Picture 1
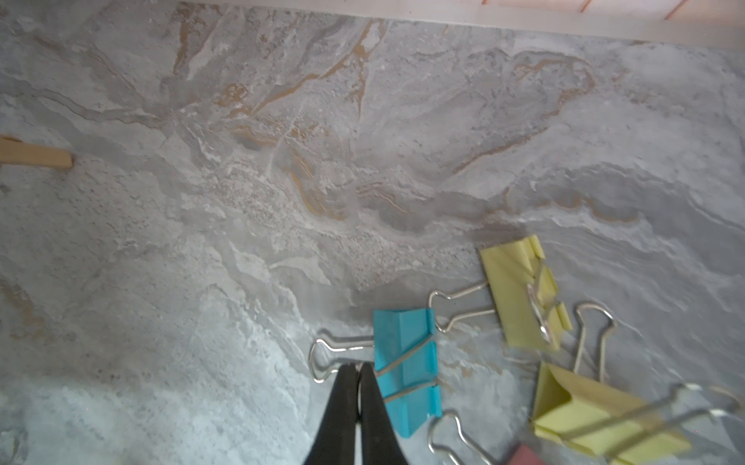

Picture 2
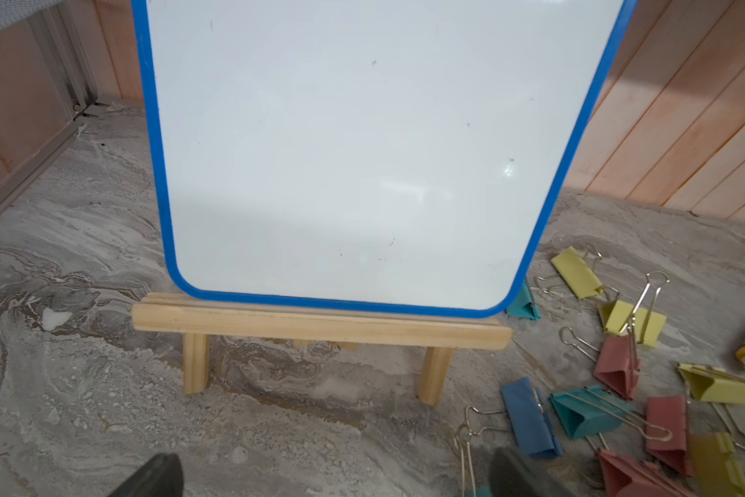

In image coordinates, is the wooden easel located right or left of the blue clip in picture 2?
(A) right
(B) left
B
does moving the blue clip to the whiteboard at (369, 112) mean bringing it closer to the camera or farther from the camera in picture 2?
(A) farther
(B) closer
B
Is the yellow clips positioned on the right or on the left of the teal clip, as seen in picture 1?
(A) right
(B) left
A
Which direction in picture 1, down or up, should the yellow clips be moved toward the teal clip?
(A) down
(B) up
A
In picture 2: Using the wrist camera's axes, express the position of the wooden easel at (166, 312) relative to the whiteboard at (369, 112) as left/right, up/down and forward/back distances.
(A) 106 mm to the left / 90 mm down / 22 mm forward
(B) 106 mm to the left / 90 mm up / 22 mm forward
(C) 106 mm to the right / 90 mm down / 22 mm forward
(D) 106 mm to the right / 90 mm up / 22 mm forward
A
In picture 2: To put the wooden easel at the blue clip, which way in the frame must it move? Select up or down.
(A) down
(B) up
A
